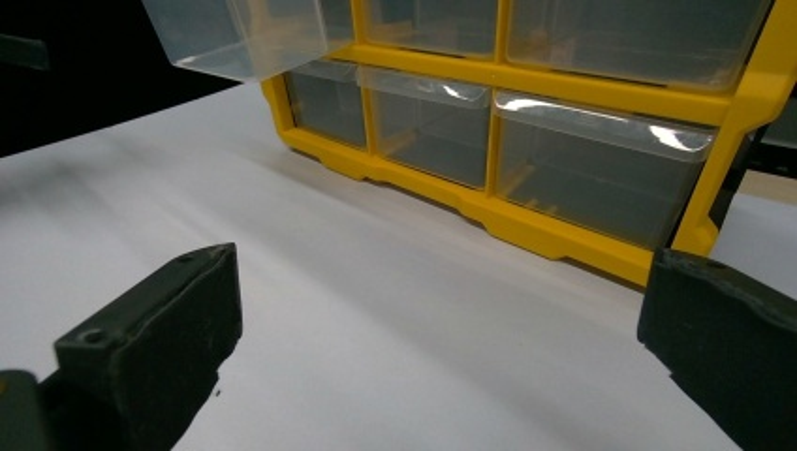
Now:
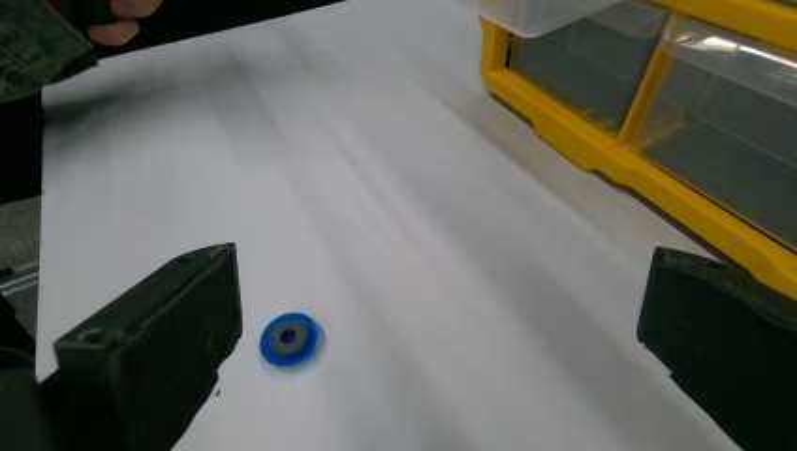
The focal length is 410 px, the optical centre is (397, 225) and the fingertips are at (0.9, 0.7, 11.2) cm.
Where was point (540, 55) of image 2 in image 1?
[319, 114]
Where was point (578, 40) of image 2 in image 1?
[344, 101]
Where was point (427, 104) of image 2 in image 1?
[240, 164]
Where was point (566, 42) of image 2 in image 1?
[337, 103]
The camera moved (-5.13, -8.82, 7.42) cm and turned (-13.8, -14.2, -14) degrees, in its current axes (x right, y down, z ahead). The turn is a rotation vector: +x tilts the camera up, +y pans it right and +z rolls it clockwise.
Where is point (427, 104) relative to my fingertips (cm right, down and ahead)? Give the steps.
Same point in image 1: (240, 164)
Lens distortion: small
With the camera's turn undone = (240, 164) rotated by (13.8, 14.2, 14) degrees = (372, 39)
Parallax in y = 39 - 104 = -65 px
Pixels from centre = 39 - 225 = -186 px
Depth = (focal length * move down - pixels from centre * move ahead) / parallax = (410 * (-8.82) - (-186) * 7.42) / (-65) = (-3616.2 - (-1380.12)) / (-65) = -2236.08 / (-65) = 34.4 cm
Right of the camera = (x - centre x) * depth / focal length = (427 - 397) * 34.4 / 410 = 2.5 cm
Down from the camera = (y - centre y) * depth / focal length = (104 - 225) * 34.4 / 410 = -10.2 cm
From the fingertips = (right, down, depth) - fingertips = (2.5, -10.2, 34.4) - (0.9, 0.7, 11.2) = (1.6, -10.9, 23.2) cm
Between the fingers? no
